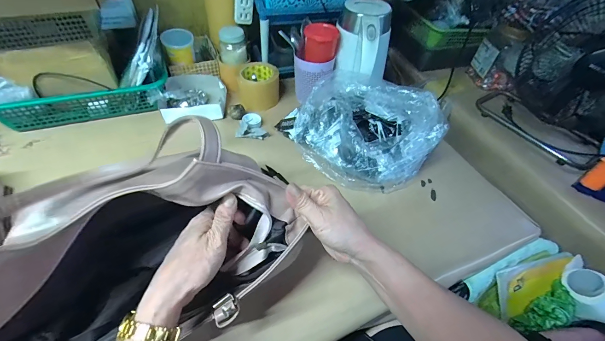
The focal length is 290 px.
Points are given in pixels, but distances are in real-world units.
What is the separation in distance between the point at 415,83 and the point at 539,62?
1.126ft

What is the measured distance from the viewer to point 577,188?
61.7 centimetres

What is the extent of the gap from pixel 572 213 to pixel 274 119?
0.675 meters

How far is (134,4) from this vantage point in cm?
69.3

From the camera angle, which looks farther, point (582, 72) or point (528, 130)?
point (528, 130)

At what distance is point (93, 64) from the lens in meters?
0.609

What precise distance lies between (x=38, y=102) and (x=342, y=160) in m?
0.617

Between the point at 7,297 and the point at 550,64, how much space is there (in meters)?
0.961

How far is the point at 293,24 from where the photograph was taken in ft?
2.221

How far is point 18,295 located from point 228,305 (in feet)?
0.578

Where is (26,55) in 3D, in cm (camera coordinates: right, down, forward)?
(-53.2, -22.2, 54.9)

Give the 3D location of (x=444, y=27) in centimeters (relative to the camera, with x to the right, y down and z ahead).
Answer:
(42.5, -42.6, 85.4)

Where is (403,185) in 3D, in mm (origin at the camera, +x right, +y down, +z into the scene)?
(192, 29, 544)

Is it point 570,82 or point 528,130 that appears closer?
point 570,82

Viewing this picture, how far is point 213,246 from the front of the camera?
28.4cm

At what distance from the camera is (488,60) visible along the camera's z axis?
2.795 ft

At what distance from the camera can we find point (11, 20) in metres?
0.505

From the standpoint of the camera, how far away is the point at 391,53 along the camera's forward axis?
100.7cm

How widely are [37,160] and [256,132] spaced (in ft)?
1.407

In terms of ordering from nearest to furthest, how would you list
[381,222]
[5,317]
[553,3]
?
[5,317] → [381,222] → [553,3]

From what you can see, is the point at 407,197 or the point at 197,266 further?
the point at 407,197

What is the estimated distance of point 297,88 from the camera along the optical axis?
2.361 ft

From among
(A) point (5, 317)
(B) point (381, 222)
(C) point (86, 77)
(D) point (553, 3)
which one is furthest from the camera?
(D) point (553, 3)
